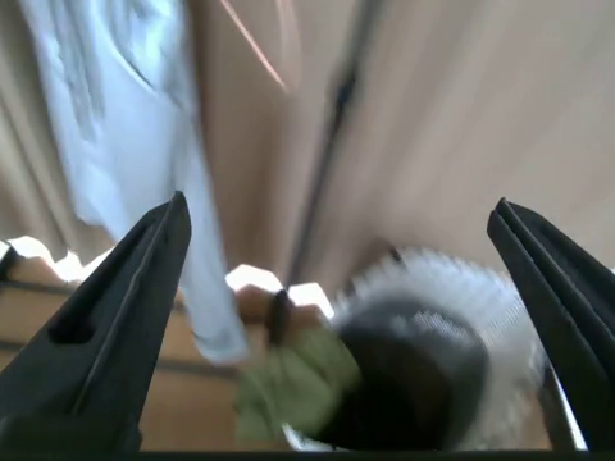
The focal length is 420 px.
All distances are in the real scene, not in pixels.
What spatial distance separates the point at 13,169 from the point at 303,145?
58.0cm

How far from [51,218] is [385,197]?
0.778 meters

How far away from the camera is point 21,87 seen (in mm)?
698

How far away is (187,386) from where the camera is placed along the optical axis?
3.306ft

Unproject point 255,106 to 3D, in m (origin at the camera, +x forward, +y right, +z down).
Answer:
(0.750, -0.093, -0.223)

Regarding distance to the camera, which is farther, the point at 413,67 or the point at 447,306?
the point at 447,306

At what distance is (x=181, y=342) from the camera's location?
106.6 cm

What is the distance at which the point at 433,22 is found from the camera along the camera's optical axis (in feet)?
2.088

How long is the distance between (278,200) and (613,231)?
0.718 metres

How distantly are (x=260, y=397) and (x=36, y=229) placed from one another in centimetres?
74.8

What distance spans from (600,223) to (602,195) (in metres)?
0.084

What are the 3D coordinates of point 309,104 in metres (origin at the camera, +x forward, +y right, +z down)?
(0.750, 0.004, -0.227)

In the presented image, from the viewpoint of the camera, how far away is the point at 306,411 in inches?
23.82

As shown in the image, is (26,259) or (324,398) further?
(26,259)

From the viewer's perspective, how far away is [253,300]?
1.185 metres

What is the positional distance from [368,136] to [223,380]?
0.683 metres

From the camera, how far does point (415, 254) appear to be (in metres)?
0.955

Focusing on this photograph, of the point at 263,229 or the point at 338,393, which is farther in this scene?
the point at 263,229

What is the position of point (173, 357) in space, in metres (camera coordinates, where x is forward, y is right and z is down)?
(1.041, -0.335, 0.319)

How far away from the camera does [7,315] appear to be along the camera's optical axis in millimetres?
1028

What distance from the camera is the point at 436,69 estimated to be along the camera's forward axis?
0.698m
